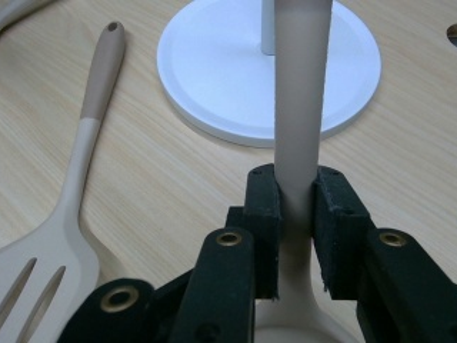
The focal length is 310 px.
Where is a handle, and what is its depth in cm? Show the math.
Position in the image: (106, 63)
Opposite edges: (90, 67), (117, 75)
Size in the image = sqrt((117 - 90)**2 + (75 - 67)**2) = 28 px
True size ~ 2.4 cm
Distance from the camera = focal length * true size / size in the image = 310 * 2.4 / 28 = 26.6 cm
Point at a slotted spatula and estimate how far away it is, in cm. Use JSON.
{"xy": [44, 263], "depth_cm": 18.9}
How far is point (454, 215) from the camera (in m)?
0.231
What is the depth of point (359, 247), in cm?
7.5
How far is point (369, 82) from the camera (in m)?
0.278
